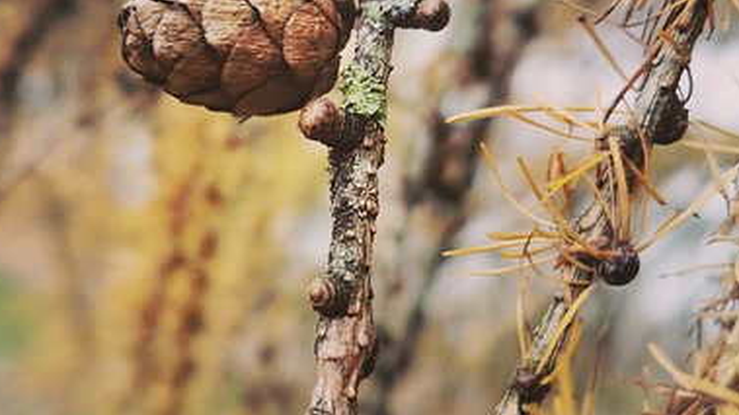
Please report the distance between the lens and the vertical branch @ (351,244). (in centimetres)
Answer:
About 20.3 cm
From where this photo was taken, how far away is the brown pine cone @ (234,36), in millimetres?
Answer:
About 204 mm
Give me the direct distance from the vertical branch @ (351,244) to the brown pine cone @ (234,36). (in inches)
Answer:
About 1.3 in
